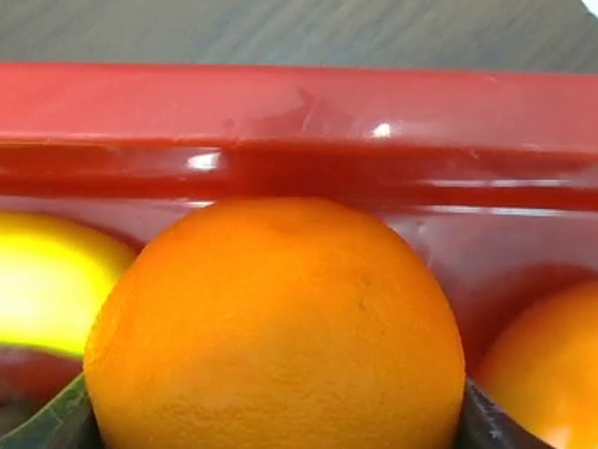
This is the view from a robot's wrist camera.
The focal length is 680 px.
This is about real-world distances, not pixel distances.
The spot at (434, 119) lies at a distance from the spot at (350, 261) of about 3 cm.
Taking depth into account, the spot at (346, 347) and the spot at (449, 343) are 2 cm apart.
Seen from the camera, the spot at (420, 400) lies at a depth of 11 cm.
The spot at (434, 119) lies at roughly 11 cm from the camera.
The estimated depth of the spot at (350, 261) from the camera is 11 cm.
Looking through the camera, the spot at (449, 343) is about 12 cm away.
The distance of the spot at (151, 287) from the spot at (264, 86) is about 4 cm.
The picture puts the spot at (346, 347) at a depth of 10 cm.
